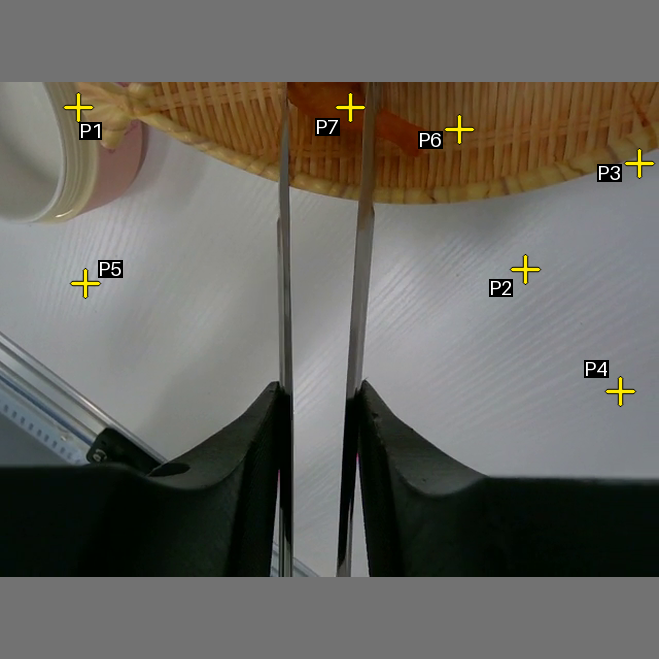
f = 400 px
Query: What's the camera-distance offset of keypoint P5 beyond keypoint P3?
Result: 5.5 in
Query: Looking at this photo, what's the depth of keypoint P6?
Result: 6.8 in
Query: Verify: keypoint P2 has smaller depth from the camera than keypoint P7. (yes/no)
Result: no
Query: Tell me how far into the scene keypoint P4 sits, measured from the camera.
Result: 8.7 in
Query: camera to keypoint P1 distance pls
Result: 7.2 in
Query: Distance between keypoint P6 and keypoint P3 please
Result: 3.0 in
